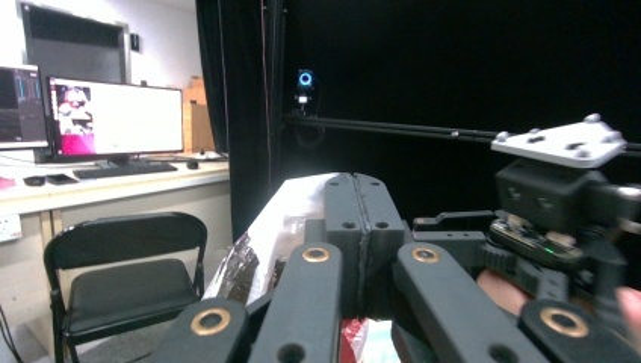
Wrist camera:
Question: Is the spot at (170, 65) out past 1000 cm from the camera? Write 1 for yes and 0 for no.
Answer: 0

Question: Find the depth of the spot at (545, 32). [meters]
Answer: 1.031 m

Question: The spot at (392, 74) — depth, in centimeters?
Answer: 136.2 cm

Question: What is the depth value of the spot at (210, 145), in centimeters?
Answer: 248.8 cm

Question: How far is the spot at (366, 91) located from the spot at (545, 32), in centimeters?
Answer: 66.3 cm

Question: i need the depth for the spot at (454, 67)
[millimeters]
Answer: 1209 mm

